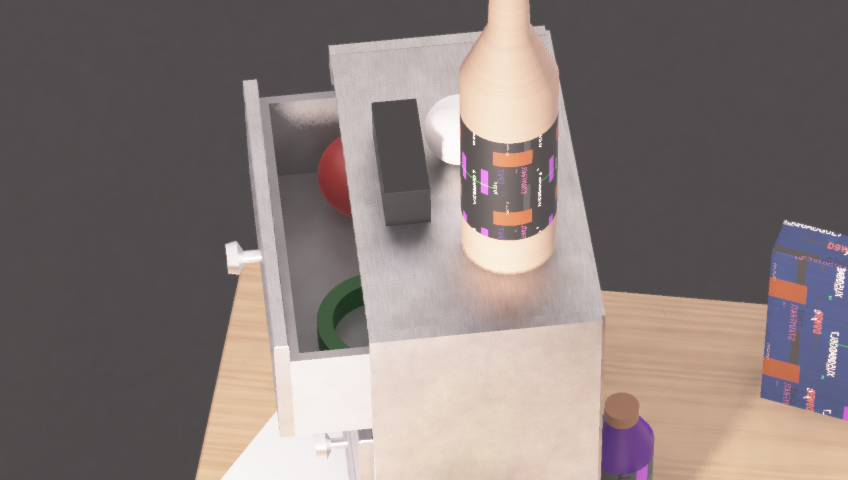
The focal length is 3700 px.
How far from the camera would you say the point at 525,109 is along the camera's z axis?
2781mm

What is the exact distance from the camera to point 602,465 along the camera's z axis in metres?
3.170

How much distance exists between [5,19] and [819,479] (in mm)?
1721

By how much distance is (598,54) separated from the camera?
460.8 centimetres

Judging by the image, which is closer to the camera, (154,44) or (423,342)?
(423,342)

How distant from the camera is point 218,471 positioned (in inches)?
129.48

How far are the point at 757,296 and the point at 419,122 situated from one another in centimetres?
142.4

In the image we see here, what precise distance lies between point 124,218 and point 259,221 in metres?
1.474

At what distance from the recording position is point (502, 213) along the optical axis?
286.5 cm

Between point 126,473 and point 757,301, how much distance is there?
76.8 cm

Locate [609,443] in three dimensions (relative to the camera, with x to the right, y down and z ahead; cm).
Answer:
(15.8, 17.4, 315.7)

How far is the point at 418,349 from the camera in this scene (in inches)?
113.50

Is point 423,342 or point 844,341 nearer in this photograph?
point 423,342

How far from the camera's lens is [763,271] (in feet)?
14.310

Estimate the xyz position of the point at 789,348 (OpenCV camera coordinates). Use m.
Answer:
(0.324, 0.096, 3.272)

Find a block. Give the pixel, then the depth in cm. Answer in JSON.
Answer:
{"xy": [401, 162], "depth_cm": 294.8}

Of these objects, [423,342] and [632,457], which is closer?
[423,342]

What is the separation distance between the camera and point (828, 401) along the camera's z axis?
3.305m
